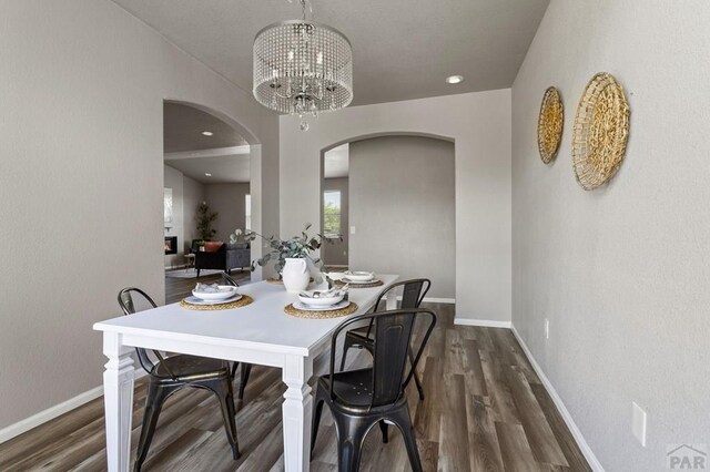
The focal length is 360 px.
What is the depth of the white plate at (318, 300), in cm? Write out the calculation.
Edges: (298, 299), (343, 299)
Actual size: about 20.3 cm
Apparent size = 343 - 298 = 45 px
Depth = focal length * actual size / apparent size = 360 * 20.3 / 45 = 162.4 cm
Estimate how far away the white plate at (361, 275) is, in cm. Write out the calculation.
Edges: (344, 276), (374, 276)
Actual size: about 21.2 cm
Apparent size = 374 - 344 = 30 px
Depth = focal length * actual size / apparent size = 360 * 21.2 / 30 = 254.4 cm
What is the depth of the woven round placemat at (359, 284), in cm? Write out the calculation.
Edges: (336, 285), (384, 283)
Actual size: about 31.5 cm
Apparent size = sqrt((384 - 336)^2 + (285 - 283)^2) = 48 px
Depth = focal length * actual size / apparent size = 360 * 31.5 / 48 = 236.2 cm
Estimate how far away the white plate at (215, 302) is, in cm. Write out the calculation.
Edges: (183, 301), (241, 298)
Actual size: about 28.4 cm
Apparent size = sqrt((241 - 183)^2 + (301 - 298)^2) = 58 px
Depth = focal length * actual size / apparent size = 360 * 28.4 / 58 = 176.3 cm
